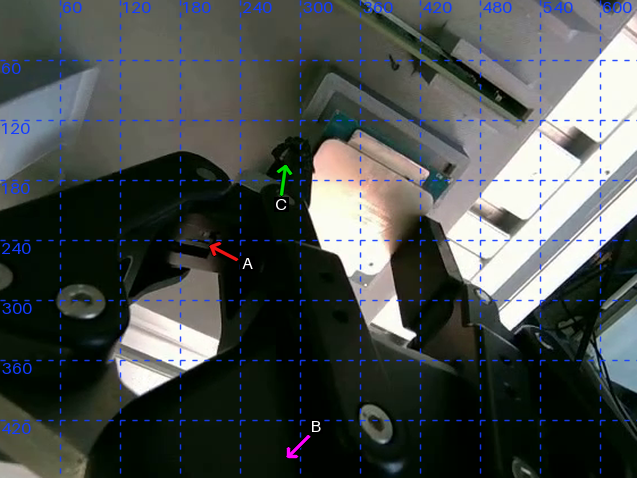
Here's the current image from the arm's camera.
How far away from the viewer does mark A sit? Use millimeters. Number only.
115
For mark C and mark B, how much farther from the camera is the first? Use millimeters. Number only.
75
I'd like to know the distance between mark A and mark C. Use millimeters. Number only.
38
